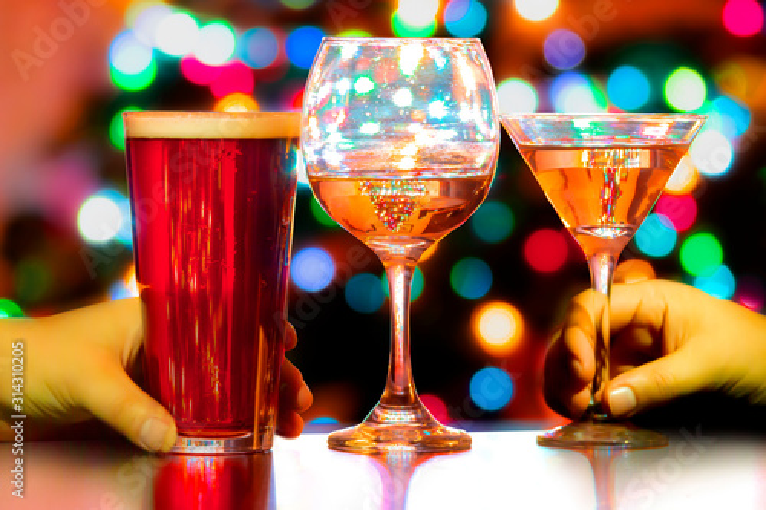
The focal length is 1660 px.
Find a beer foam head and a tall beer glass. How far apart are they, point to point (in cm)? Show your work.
Beer foam head: at (212, 124), depth ≈ 75.1 cm
Tall beer glass: at (213, 268), depth ≈ 74.9 cm
Difference in the image plane ≈ 6.5 cm
Depth difference = 75.1 - 74.9 = 0.2 cm
Total distance = √(difference in the image plane² + depth difference²) = √(6.5² + 0.2²) = 6.5 cm
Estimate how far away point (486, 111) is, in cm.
78.3
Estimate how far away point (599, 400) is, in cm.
81.1
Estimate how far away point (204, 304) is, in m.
0.748
